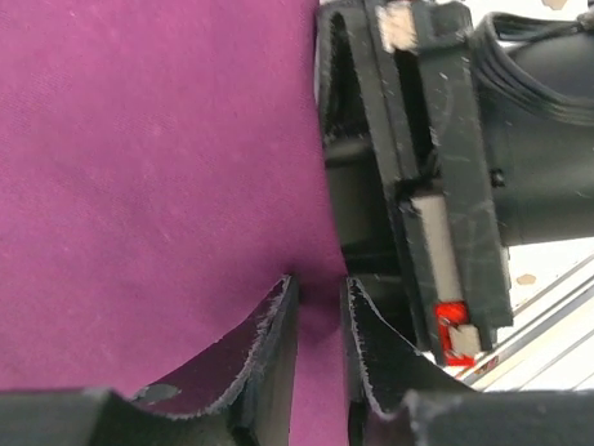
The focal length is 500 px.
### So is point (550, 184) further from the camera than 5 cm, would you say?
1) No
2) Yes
2)

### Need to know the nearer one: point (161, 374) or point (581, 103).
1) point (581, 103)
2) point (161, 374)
1)

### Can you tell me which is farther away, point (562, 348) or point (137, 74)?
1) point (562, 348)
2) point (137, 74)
1)

